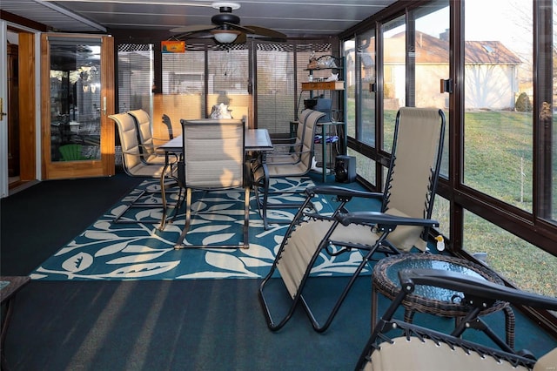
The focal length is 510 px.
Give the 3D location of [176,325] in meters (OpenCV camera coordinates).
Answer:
(-0.56, 0.77, 2.78)

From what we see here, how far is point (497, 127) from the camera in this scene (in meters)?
3.47

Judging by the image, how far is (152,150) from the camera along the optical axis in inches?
252

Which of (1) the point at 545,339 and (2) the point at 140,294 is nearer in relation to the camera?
(1) the point at 545,339

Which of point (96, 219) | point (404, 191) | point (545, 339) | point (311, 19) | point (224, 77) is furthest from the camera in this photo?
point (224, 77)

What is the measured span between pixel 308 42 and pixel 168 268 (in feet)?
20.0

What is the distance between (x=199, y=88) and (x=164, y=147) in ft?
13.1

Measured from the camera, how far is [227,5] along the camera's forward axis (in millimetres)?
5578

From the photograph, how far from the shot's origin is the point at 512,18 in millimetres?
3207

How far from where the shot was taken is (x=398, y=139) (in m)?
3.35

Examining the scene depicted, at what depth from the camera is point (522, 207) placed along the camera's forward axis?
10.0 feet

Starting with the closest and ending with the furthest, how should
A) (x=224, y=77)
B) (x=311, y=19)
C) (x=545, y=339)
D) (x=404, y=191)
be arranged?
(x=545, y=339), (x=404, y=191), (x=311, y=19), (x=224, y=77)

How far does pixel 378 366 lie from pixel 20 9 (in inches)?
253

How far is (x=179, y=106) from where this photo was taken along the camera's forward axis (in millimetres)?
8719

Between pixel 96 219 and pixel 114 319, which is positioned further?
pixel 96 219

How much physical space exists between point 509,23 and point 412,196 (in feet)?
4.28

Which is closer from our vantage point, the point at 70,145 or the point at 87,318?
the point at 87,318

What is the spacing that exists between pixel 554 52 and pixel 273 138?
6.51 metres

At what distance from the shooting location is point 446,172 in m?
4.34

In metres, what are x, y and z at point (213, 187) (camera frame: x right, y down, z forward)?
(-0.57, 0.02, 4.44)

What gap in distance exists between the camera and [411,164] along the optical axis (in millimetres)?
3127

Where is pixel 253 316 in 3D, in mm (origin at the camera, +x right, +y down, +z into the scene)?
(-141, 745, 2885)

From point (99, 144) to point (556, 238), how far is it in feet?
22.5
